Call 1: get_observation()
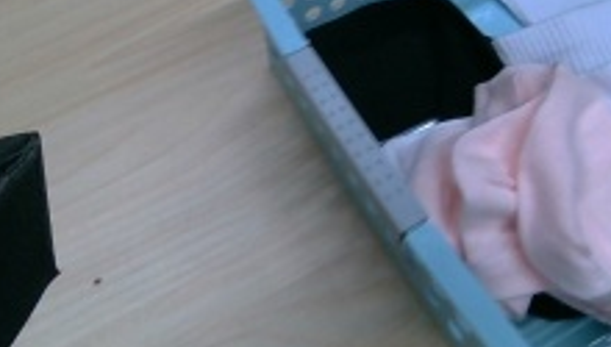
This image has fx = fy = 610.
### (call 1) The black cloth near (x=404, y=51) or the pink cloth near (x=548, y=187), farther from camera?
The black cloth.

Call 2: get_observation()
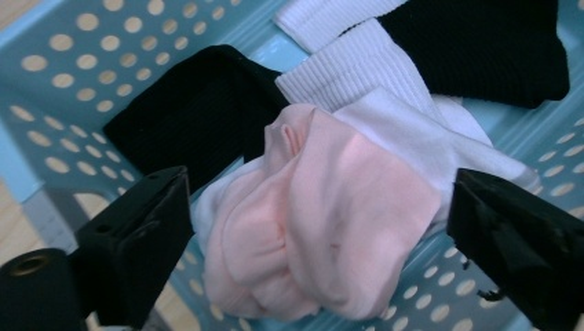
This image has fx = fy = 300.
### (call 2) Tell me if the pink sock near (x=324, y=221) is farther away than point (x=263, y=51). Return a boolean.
False

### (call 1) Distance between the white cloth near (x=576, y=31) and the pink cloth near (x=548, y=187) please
Roughly 0.100 m.

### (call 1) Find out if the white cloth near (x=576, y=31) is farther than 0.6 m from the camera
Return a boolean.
False

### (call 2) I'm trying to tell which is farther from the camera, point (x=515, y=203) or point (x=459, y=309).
Point (x=459, y=309).

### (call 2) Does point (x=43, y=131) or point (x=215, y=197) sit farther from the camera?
Point (x=215, y=197).

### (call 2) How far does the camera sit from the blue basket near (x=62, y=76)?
Roughly 0.148 m.

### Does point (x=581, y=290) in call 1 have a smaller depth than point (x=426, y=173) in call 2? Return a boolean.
False

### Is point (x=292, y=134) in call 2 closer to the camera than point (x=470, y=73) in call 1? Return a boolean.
True

